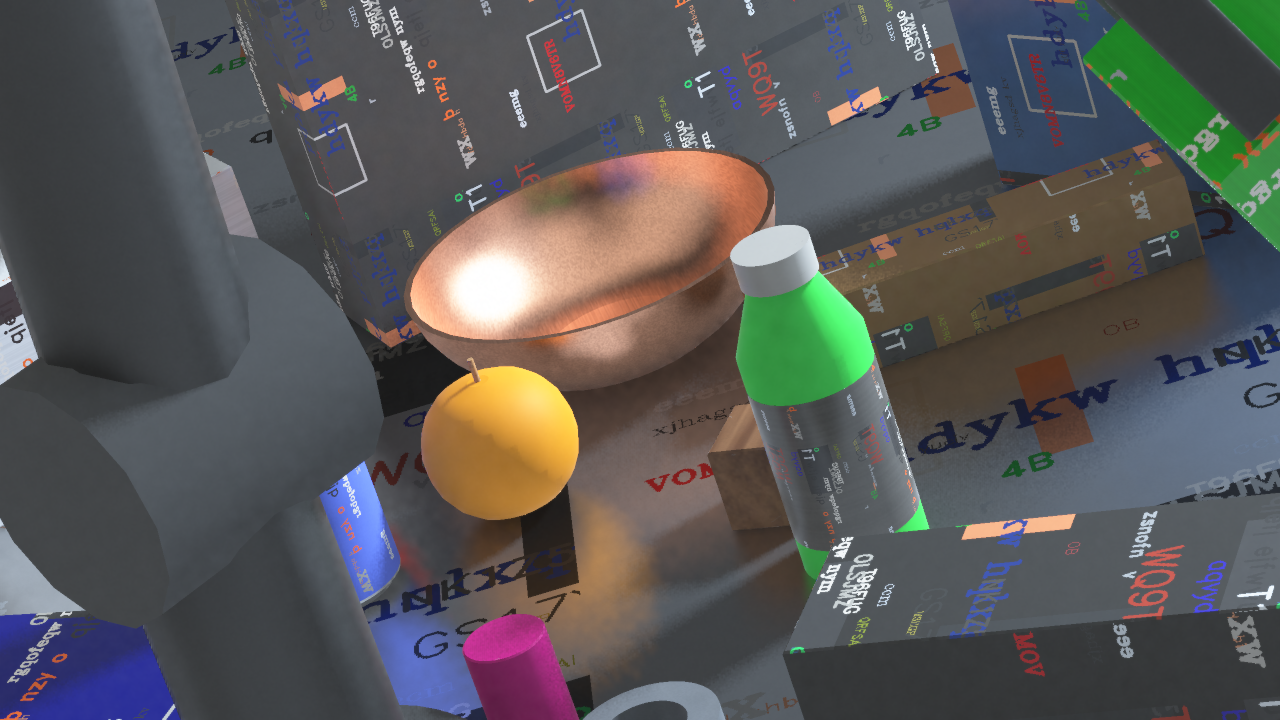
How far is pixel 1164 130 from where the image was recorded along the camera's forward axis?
3.457 ft

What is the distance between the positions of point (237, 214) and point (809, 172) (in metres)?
0.257

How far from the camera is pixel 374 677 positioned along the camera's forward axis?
60.46 inches

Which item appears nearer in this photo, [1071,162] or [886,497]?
[886,497]

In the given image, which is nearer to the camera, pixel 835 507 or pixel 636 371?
pixel 835 507

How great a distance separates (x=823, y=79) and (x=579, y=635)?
16.30 inches

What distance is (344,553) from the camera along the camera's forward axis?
1746 millimetres

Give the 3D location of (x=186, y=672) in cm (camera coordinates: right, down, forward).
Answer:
(-15.3, 10.6, 151.3)

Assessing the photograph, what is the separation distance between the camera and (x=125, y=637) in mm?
1739

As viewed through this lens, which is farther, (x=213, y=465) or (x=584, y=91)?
(x=584, y=91)

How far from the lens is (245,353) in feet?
4.827

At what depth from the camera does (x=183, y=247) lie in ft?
4.723

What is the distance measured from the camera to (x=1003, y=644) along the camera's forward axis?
4.796 feet

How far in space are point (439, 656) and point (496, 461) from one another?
8.9cm

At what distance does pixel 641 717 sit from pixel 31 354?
1.393 feet

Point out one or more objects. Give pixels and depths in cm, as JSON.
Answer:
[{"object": "bowl", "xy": [594, 267], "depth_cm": 194.2}, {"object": "box", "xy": [1018, 253], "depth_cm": 179.5}]

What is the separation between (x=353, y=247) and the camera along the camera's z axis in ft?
6.360

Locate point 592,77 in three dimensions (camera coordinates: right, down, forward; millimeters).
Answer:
(-21, -124, 1965)
